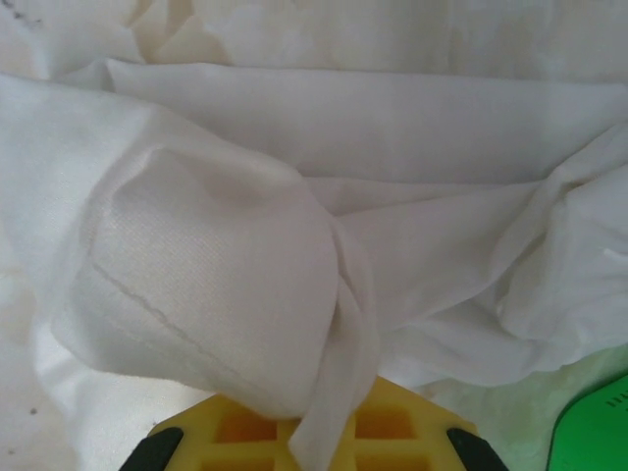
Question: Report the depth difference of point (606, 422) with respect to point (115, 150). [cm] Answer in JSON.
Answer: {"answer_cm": 20.8}

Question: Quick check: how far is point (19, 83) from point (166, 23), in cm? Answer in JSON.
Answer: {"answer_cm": 4.6}

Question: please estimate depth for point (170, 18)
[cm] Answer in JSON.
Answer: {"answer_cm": 11.8}

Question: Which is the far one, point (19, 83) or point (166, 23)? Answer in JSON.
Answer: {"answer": "point (166, 23)"}

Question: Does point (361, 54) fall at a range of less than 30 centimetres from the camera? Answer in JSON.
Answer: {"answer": true}

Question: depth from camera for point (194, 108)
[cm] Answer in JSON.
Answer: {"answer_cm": 13.0}

